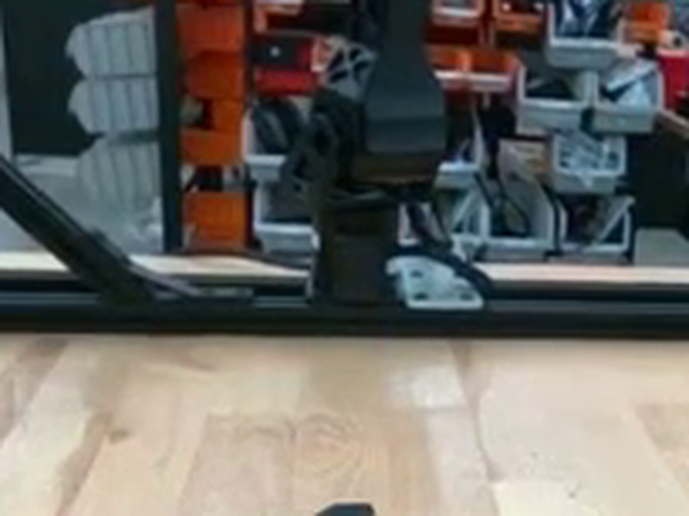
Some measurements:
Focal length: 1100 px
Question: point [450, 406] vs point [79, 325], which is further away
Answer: point [79, 325]

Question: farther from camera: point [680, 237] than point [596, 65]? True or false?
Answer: true

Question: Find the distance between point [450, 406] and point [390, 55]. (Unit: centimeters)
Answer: 21 cm

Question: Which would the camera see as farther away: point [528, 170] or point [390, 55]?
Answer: point [528, 170]

